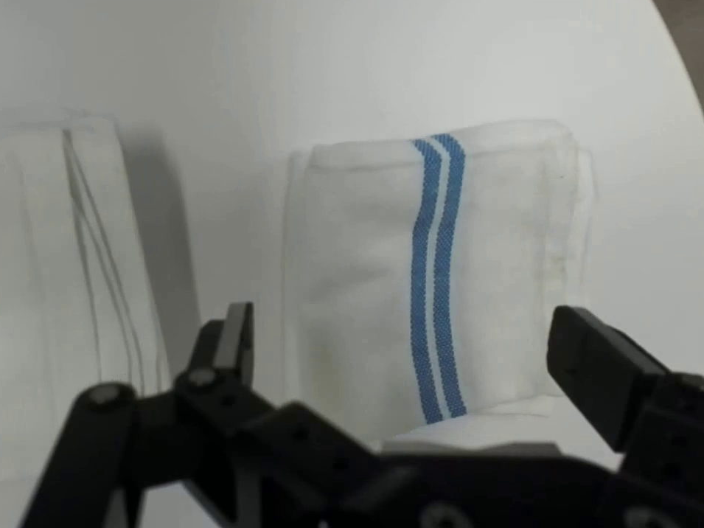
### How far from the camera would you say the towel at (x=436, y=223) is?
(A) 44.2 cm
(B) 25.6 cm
(B) 25.6 cm

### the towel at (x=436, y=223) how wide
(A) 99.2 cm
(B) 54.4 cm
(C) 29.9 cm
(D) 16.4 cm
(D) 16.4 cm

